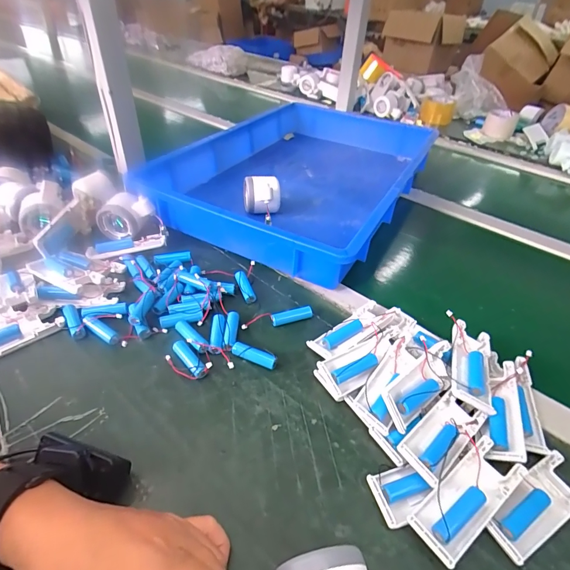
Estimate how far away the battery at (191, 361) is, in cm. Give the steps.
Edge pixels: (175, 341), (204, 376)
Actual size ≈ 4.7 cm
Size in pixels = sqrt((204 - 175)^2 + (376 - 341)^2) = 45 px
Focal length ≈ 360 px
Depth = focal length * actual size / size in pixels = 360 * 4.7 / 45 = 37.6 cm
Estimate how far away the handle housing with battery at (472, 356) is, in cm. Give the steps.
Edge pixels: (448, 310), (492, 414)
Actual size ≈ 11.6 cm
Size in pixels = sqrt((492 - 448)^2 + (414 - 310)^2) = 113 px
Depth = focal length * actual size / size in pixels = 360 * 11.6 / 113 = 37.0 cm
